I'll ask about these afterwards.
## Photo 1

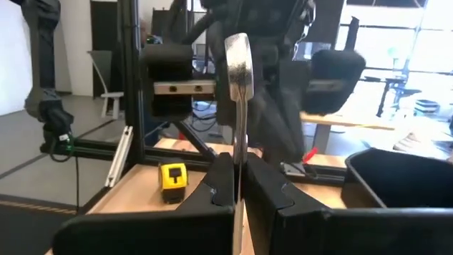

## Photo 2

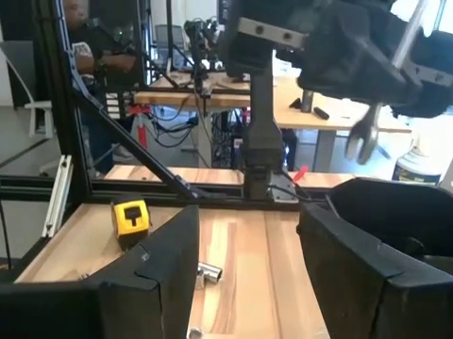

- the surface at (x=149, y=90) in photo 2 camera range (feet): 6
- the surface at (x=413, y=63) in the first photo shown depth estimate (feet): 11
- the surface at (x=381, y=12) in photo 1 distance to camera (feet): 11
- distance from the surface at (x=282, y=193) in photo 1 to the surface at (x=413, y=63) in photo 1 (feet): 14
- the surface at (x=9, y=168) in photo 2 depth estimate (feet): 9
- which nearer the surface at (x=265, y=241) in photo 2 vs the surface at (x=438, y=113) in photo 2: surface at (x=438, y=113) in photo 2
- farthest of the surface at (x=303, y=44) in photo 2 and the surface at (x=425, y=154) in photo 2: surface at (x=425, y=154) in photo 2
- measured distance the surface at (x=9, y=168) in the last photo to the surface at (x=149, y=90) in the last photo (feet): 5
